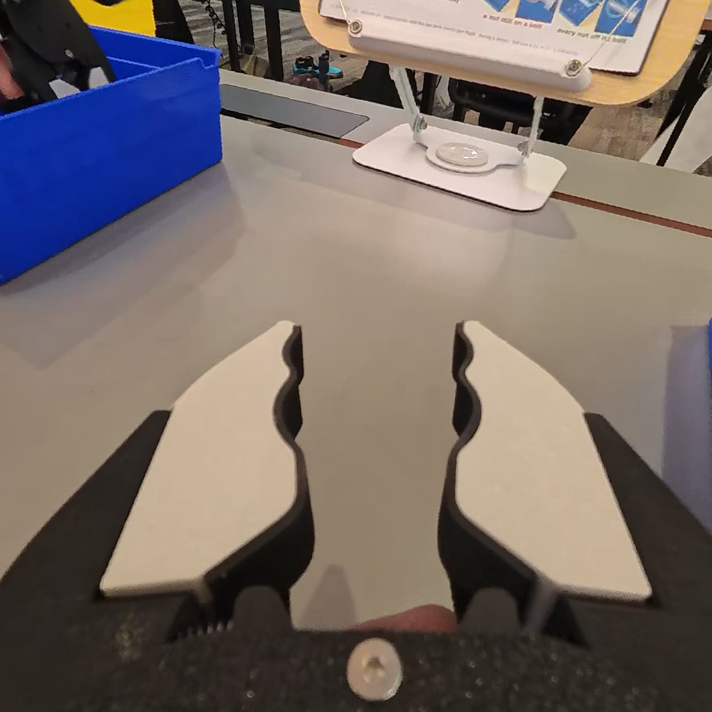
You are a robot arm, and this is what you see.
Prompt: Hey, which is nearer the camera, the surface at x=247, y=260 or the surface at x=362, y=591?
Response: Pretty sure it's the surface at x=362, y=591.

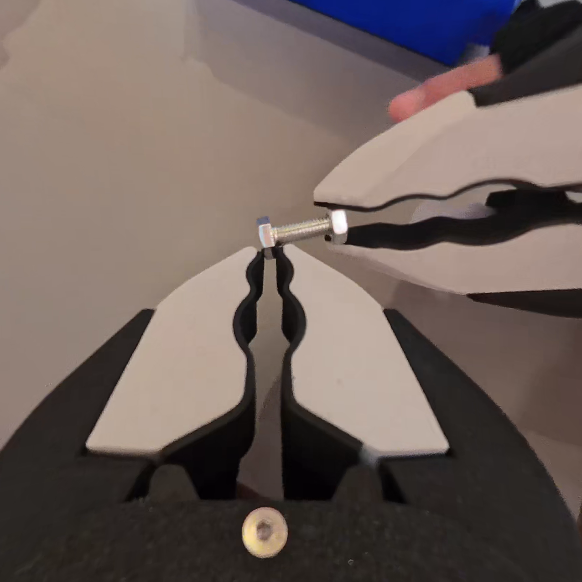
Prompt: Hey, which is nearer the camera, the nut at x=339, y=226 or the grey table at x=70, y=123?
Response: Pretty sure it's the nut.

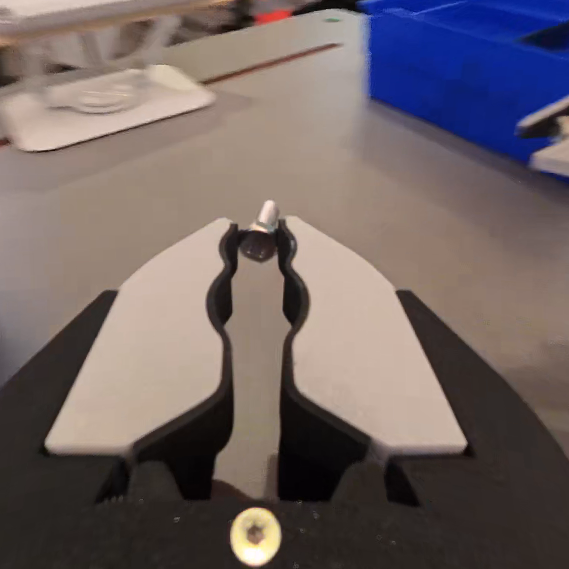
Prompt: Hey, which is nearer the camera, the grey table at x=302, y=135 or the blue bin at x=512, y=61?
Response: Pretty sure it's the blue bin.

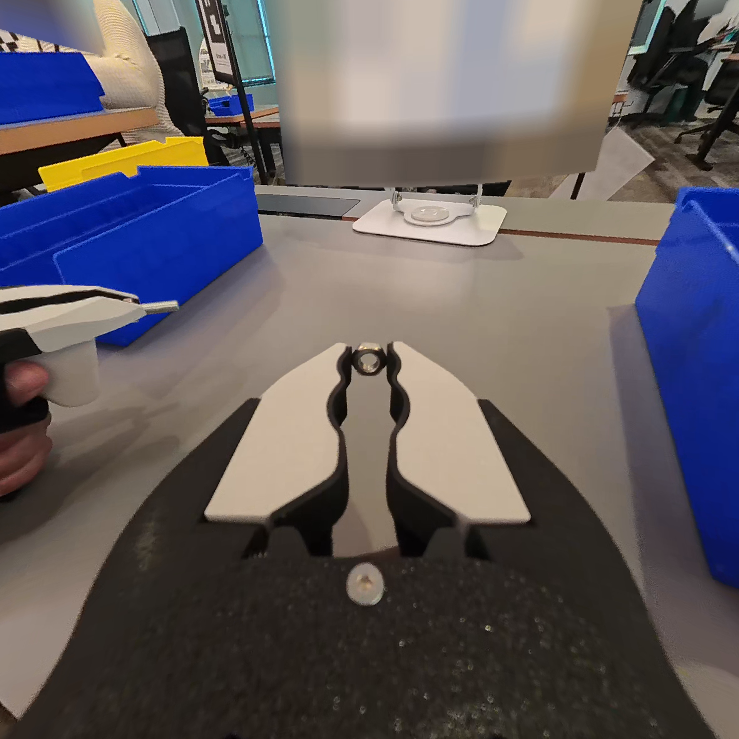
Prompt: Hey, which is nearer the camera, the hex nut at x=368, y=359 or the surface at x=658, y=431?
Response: Pretty sure it's the hex nut at x=368, y=359.

